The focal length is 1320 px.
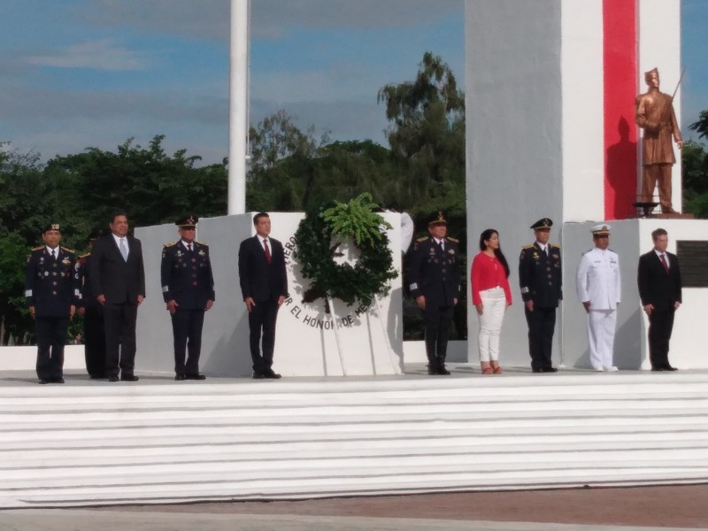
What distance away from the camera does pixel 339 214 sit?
14.3 m

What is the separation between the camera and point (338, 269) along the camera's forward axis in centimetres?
1412

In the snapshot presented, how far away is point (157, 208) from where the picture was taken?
44.4 meters

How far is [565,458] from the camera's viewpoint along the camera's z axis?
11.9m

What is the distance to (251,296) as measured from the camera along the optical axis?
13.3m

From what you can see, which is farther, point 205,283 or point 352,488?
point 205,283

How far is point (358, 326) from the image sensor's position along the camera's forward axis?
1466cm

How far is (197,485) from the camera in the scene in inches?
424

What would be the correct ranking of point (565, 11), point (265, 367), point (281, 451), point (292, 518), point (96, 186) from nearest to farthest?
1. point (292, 518)
2. point (281, 451)
3. point (265, 367)
4. point (565, 11)
5. point (96, 186)

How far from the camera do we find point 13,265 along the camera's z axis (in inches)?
1387

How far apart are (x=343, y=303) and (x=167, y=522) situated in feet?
19.2

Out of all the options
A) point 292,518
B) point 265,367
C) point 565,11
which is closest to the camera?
point 292,518

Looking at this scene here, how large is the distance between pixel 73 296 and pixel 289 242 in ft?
8.79

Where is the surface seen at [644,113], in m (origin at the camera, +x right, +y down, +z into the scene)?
(3.79, -1.98, 17.20)

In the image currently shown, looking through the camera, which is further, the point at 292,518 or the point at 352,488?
the point at 352,488

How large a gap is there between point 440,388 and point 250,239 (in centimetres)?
280

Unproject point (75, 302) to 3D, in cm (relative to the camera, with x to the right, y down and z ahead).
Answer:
(-278, 37, 1319)

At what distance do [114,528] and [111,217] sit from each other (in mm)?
5038

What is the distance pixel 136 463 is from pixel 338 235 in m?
4.45

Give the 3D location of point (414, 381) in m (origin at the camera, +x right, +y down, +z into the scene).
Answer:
(0.55, 1.05, 11.89)

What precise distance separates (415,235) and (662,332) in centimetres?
2451

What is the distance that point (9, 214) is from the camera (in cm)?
4059

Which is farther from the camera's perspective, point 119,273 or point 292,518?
point 119,273
